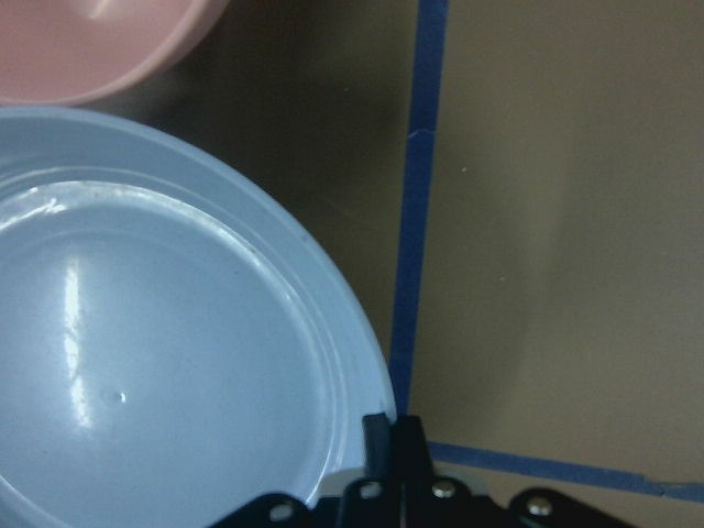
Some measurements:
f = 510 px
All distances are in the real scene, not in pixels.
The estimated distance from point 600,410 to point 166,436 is 170 mm.
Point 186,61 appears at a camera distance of 189 mm.
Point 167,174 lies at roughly 165 mm from the camera.
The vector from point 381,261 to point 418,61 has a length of 73 mm.
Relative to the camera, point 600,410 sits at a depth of 205 mm.
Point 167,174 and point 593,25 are 146 mm apart.
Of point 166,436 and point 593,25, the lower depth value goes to point 593,25.
